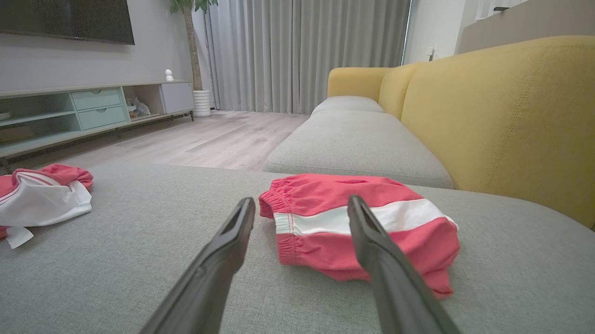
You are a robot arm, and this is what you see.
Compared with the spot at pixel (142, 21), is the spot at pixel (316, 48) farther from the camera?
yes
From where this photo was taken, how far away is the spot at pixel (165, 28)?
about 2.78 metres
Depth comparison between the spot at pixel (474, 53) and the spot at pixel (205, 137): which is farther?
the spot at pixel (205, 137)
